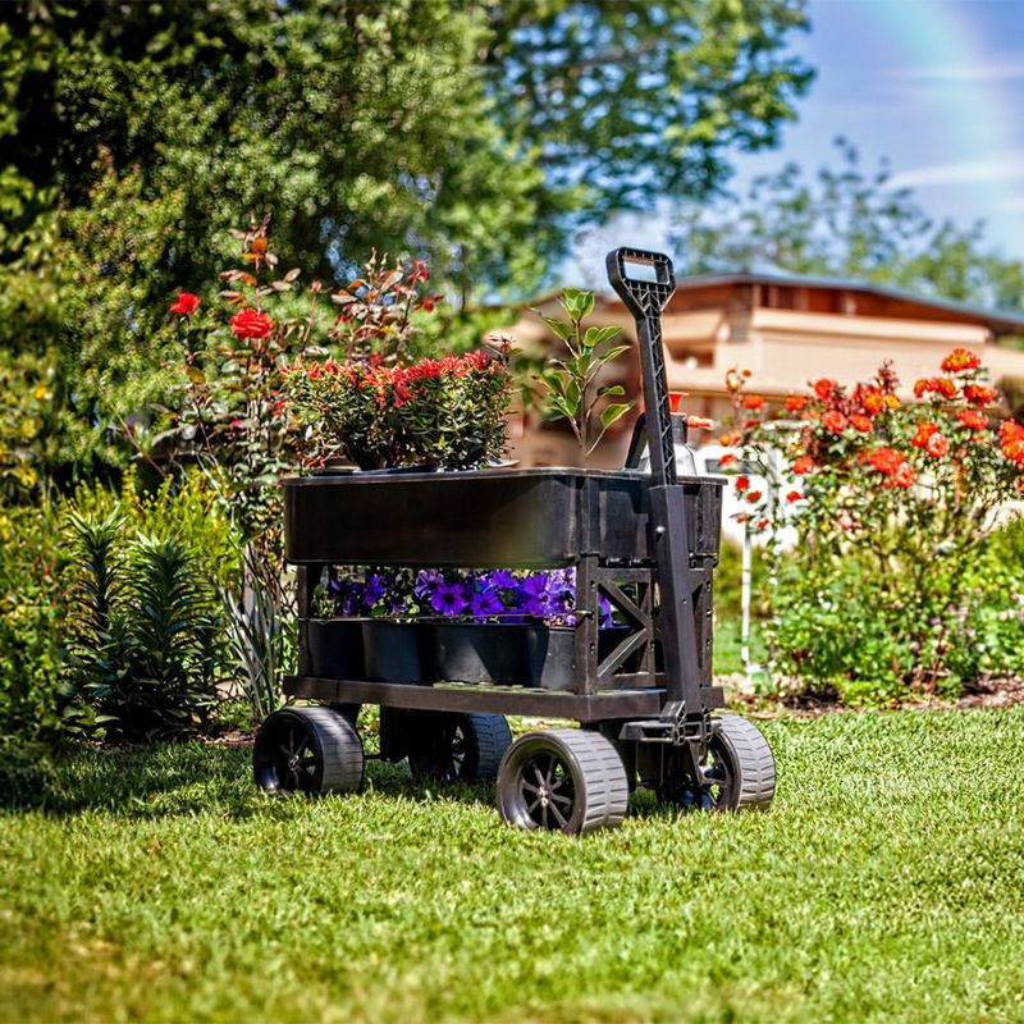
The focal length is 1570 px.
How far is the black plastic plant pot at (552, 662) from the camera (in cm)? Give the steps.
Edges: (549, 626), (549, 690)
Actual size ≈ 21.8 cm
Size in pixels = 690 - 626 = 64 px
Depth = focal length × actual size / size in pixels = 1570 × 21.8 / 64 = 534.8 cm
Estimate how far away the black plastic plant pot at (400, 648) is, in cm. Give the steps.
Edges: (363, 652), (430, 652)
Actual size ≈ 24.5 cm
Size in pixels = 430 - 363 = 67 px
Depth = focal length × actual size / size in pixels = 1570 × 24.5 / 67 = 574.1 cm
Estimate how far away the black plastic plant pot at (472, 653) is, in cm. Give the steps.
Edges: (433, 652), (523, 652)
Actual size ≈ 31.9 cm
Size in pixels = 523 - 433 = 90 px
Depth = focal length × actual size / size in pixels = 1570 × 31.9 / 90 = 556.5 cm
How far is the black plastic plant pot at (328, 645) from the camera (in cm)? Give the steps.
Edges: (301, 649), (363, 649)
Actual size ≈ 23.5 cm
Size in pixels = 363 - 301 = 62 px
Depth = focal length × actual size / size in pixels = 1570 × 23.5 / 62 = 595.1 cm
